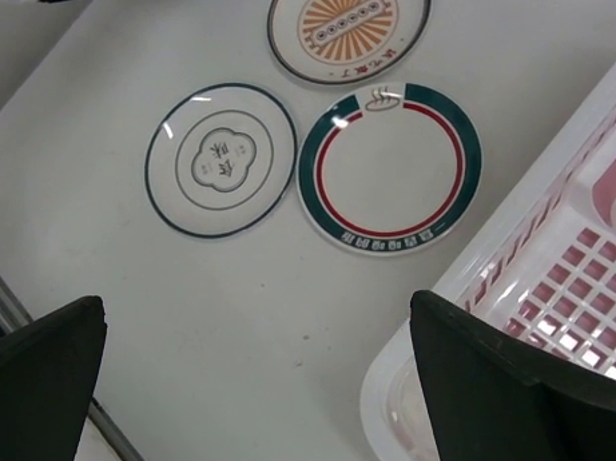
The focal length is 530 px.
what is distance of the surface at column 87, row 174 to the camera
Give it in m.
0.631 m
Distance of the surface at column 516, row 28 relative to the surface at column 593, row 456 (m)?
0.554 m
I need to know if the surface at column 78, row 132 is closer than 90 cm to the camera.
Yes
